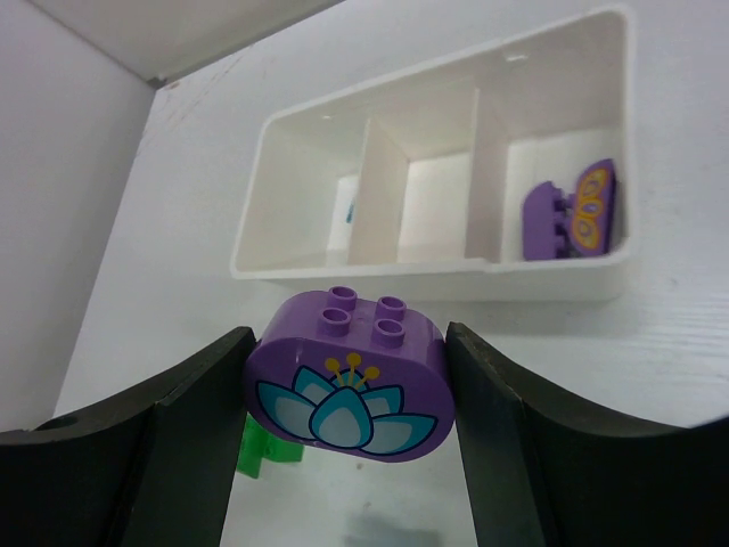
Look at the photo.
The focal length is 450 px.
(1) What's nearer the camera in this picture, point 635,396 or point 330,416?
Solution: Point 330,416.
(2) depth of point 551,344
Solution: 0.284 metres.
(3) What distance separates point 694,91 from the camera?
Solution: 0.280 metres.
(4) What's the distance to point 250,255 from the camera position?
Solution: 0.347 metres.
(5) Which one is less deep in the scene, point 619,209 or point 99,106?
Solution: Point 619,209.
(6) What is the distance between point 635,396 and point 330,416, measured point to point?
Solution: 0.206 metres.
